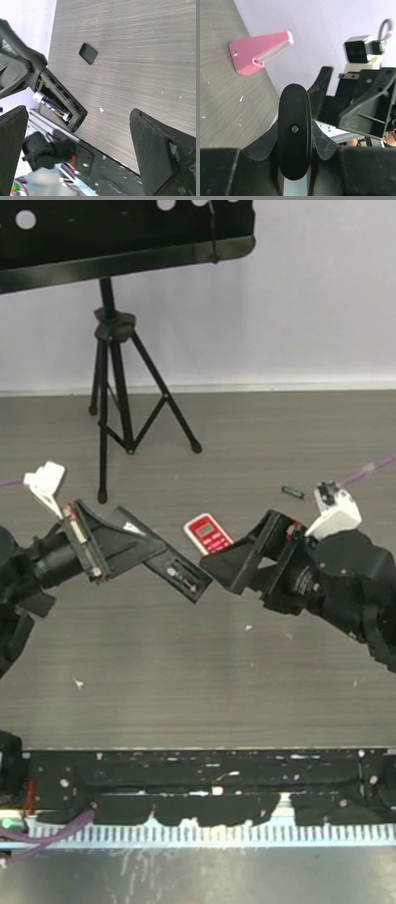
gripper tip distance to the black remote at pixel [63, 97]: 3.4 centimeters
